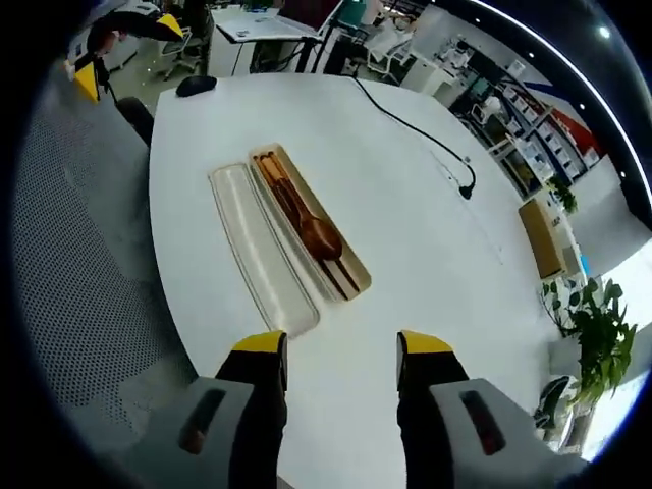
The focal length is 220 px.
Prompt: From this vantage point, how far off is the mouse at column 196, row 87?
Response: 31.8 cm.

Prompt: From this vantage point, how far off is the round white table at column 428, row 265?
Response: 31.2 cm.

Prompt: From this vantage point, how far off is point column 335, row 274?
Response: 24.3 cm.

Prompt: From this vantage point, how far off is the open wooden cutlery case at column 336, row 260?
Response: 25.1 cm.

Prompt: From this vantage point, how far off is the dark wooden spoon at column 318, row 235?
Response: 24.5 cm.

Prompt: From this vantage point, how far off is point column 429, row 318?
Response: 26.9 cm.

